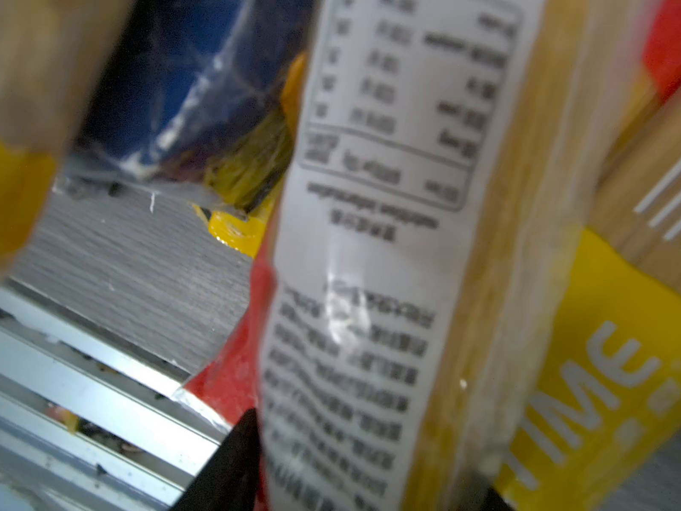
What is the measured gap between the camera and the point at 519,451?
80 millimetres

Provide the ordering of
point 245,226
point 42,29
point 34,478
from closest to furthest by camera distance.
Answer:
1. point 42,29
2. point 245,226
3. point 34,478

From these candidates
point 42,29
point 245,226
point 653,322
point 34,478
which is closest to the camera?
point 42,29

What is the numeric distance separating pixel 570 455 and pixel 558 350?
0.028 meters

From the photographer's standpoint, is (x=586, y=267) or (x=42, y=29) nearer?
(x=42, y=29)

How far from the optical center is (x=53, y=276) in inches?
5.84

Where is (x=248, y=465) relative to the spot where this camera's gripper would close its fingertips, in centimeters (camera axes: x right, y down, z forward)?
(-2.3, 0.0, -2.0)

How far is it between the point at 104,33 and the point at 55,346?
0.171m

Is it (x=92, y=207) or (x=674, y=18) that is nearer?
(x=674, y=18)

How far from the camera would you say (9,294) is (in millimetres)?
149

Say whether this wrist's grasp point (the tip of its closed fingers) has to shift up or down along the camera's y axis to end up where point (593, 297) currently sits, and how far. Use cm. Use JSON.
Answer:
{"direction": "up", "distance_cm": 4.0}

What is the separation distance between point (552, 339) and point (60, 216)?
21.8cm

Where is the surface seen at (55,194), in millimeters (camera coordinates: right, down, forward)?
(-146, -29, 146)

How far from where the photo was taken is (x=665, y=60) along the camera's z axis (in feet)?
0.291

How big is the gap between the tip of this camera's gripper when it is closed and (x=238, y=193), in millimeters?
78

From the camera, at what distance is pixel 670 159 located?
3.24 inches

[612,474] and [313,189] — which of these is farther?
[612,474]

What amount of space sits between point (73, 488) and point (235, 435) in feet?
0.491

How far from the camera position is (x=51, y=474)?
149 mm

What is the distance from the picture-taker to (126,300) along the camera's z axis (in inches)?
5.81

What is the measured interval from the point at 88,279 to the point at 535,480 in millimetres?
204

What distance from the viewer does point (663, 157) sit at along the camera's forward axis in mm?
83

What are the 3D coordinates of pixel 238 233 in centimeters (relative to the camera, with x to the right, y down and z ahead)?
(-4.7, -0.9, 13.0)

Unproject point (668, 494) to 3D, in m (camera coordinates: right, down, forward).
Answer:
(0.167, 0.113, 0.143)

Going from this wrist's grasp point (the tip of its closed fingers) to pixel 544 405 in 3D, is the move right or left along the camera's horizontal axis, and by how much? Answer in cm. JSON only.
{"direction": "right", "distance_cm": 5.8}

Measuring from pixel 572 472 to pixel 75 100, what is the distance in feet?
0.458

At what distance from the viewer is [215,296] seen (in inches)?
5.76
